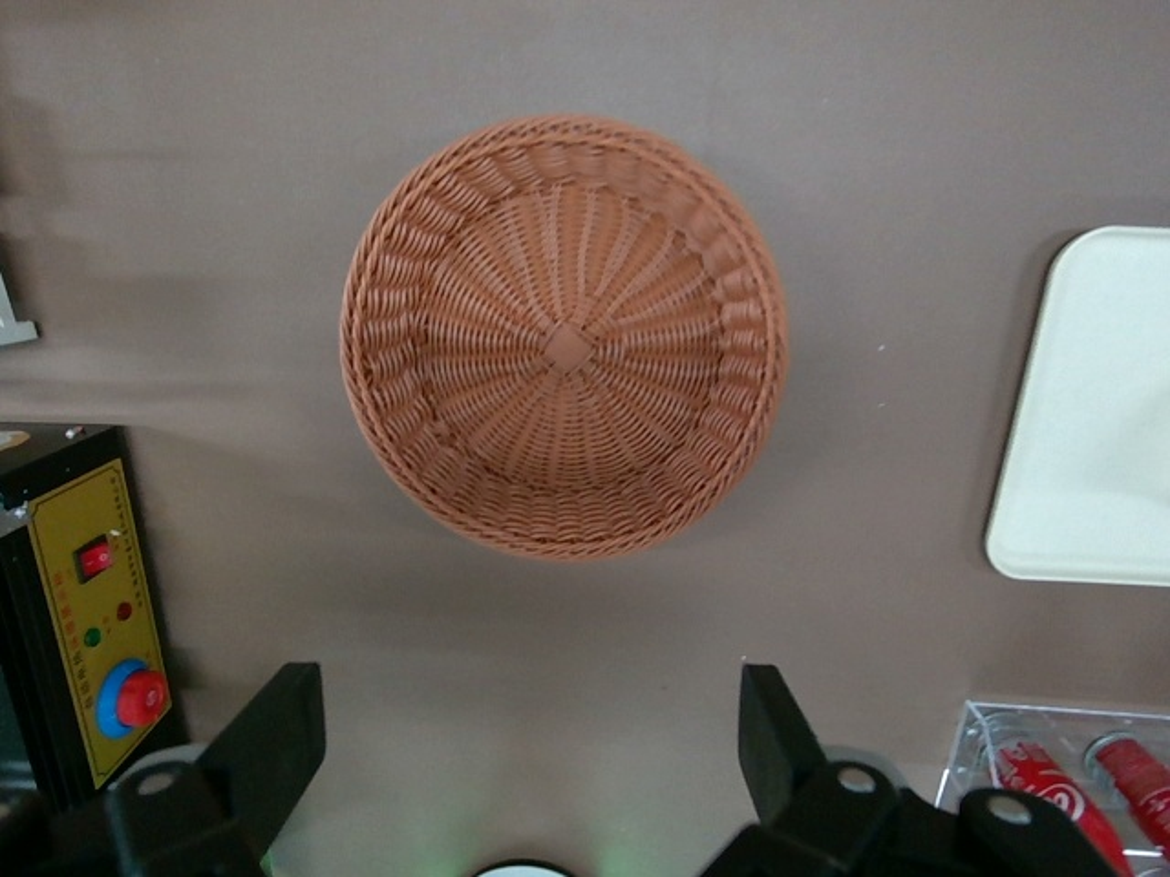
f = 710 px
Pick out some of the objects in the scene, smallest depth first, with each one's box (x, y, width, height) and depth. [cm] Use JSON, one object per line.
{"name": "round wicker basket", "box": [340, 117, 448, 442], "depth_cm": 50.1}
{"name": "white plastic tray", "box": [987, 227, 183, 359], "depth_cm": 53.6}
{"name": "clear plastic bin", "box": [936, 702, 234, 175], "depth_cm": 60.5}

